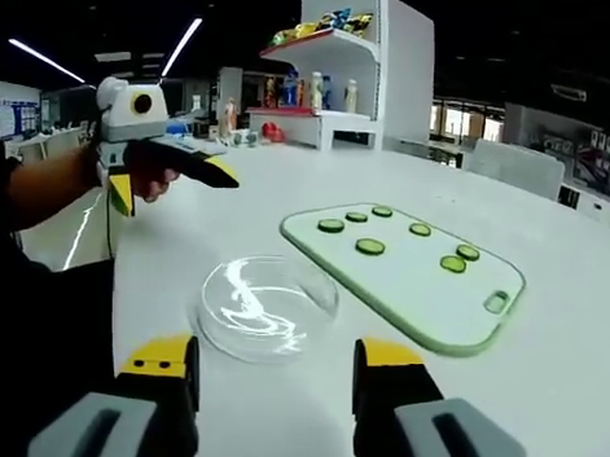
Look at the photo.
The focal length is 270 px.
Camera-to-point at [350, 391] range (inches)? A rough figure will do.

6 inches

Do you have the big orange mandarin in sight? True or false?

False

